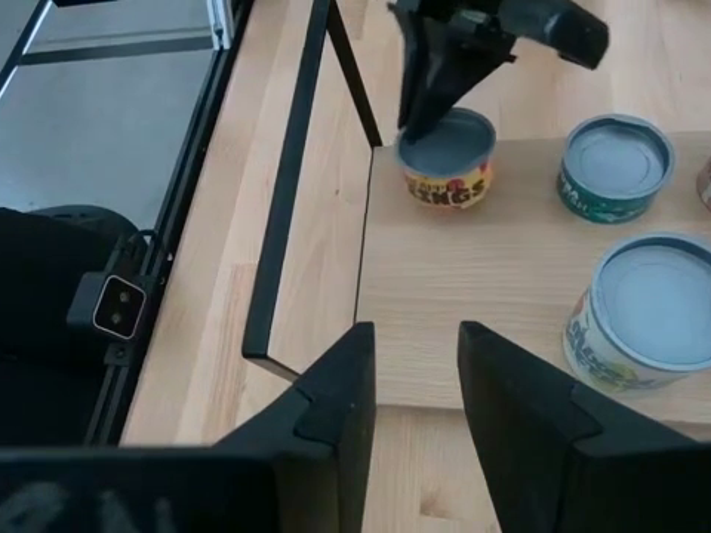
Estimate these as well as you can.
Question: Please find the distance between the teal tin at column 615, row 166 and the gripper's fingertips. In cm, please. Roughly is fine. Digits only.
Answer: 26

